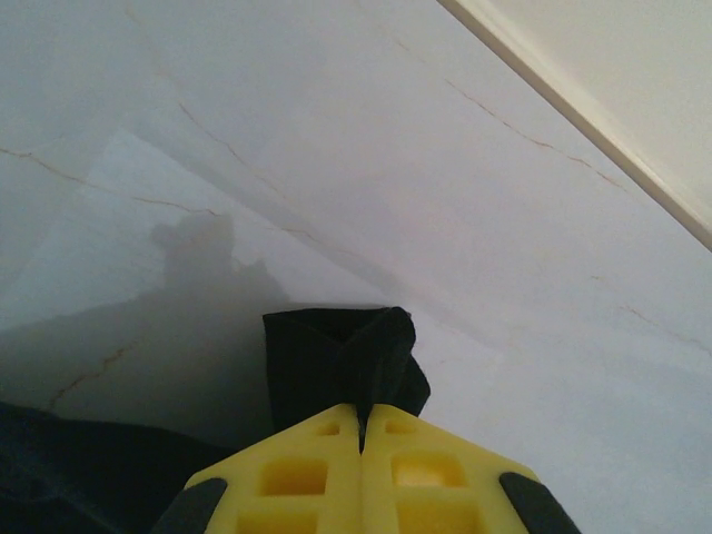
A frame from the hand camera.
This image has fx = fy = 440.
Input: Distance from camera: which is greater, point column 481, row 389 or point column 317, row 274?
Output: point column 481, row 389
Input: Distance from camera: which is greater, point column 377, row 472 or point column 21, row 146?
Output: point column 21, row 146
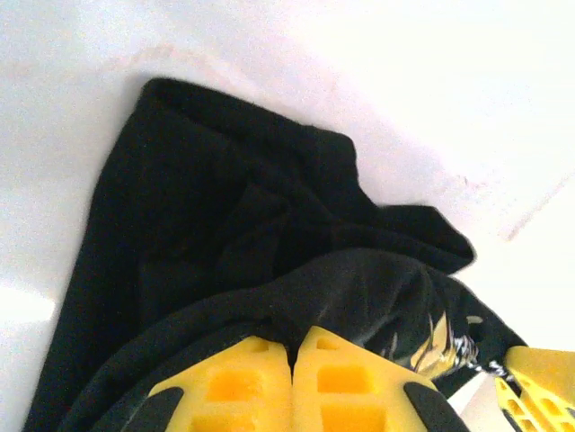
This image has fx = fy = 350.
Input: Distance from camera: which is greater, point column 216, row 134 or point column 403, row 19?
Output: point column 403, row 19
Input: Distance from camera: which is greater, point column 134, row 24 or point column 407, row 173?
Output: point column 407, row 173
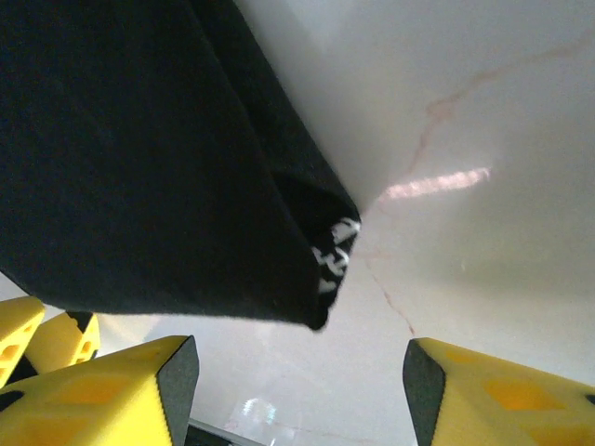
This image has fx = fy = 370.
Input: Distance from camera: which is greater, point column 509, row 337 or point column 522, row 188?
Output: point column 509, row 337
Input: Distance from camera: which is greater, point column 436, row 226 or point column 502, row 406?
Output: point column 436, row 226
